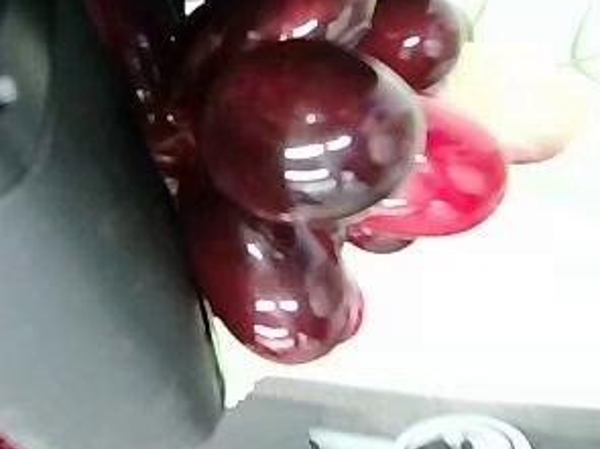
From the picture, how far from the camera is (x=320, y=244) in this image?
0.084 meters

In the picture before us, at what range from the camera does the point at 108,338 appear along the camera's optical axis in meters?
0.068

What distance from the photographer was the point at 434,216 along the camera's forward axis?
104 millimetres

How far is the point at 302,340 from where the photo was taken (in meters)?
0.083

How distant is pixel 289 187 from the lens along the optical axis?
0.226 feet

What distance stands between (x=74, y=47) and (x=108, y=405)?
4.3cm

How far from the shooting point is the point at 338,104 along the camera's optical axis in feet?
0.222

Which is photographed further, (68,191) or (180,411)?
(180,411)

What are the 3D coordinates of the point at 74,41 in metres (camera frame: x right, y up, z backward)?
(-0.022, 0.018, -0.056)

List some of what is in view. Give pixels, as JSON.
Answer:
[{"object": "red grapes", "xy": [295, 129]}]

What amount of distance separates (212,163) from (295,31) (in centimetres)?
2.0

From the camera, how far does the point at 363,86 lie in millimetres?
69

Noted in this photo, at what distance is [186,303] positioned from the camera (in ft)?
0.259

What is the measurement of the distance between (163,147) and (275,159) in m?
0.022

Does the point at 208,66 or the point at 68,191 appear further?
the point at 208,66

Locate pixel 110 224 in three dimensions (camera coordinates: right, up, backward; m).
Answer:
(-0.020, 0.000, -0.062)
